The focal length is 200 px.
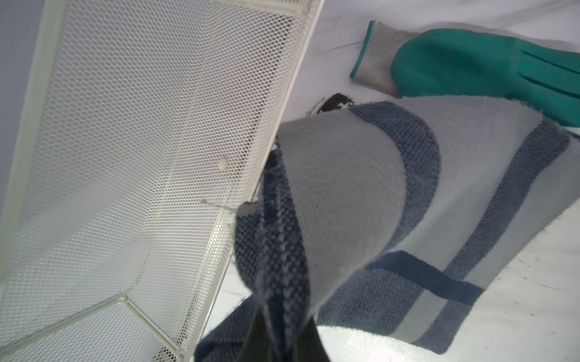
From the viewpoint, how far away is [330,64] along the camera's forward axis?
11.33 inches

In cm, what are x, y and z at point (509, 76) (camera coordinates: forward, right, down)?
(20.2, 22.2, -9.5)

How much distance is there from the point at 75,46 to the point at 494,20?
1.245 ft

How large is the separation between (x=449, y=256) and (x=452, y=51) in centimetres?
20.2

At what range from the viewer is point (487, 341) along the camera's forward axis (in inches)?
8.78

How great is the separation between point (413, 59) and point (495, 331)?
0.298 metres

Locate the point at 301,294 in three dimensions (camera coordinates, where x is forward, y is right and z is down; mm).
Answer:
(62, 4, 33)

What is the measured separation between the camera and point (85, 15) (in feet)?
0.383

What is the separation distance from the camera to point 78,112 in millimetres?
128

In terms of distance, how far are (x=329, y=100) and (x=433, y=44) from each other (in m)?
0.125

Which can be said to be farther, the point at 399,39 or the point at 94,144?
the point at 399,39

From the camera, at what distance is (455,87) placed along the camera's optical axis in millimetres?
220

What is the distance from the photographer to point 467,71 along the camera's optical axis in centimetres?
21.5

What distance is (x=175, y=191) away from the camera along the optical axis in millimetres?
203

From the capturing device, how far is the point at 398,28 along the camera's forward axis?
255 mm

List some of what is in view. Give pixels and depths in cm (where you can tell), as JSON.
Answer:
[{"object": "grey-and-blue plaid scarf", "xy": [345, 188]}, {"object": "white mesh shelf", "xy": [126, 157]}, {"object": "green glove", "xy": [471, 65], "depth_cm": 21.3}]

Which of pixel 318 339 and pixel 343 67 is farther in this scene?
pixel 343 67

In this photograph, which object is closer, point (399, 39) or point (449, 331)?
point (449, 331)
